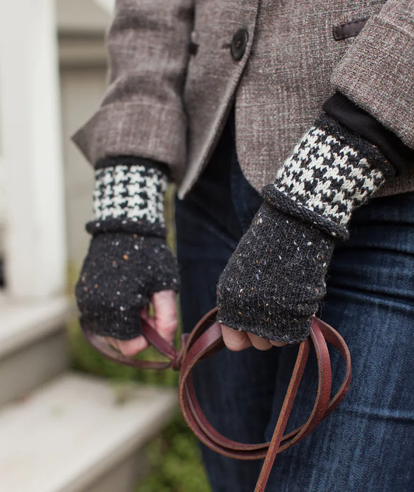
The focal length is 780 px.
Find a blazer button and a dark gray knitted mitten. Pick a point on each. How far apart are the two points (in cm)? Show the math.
Blazer button: pixel (239, 43), depth ~ 64.3 cm
Dark gray knitted mitten: pixel (298, 233), depth ~ 55.6 cm
Gap across the image ~ 16.1 cm
Depth gap = 64.3 - 55.6 = 8.7 cm
Distance = sqrt(gap across the image**2 + depth gap**2) = sqrt(16.1**2 + 8.7**2) = 18.3 cm
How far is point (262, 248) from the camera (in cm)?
56.0
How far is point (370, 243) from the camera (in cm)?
60.6
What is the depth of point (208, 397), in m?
0.798
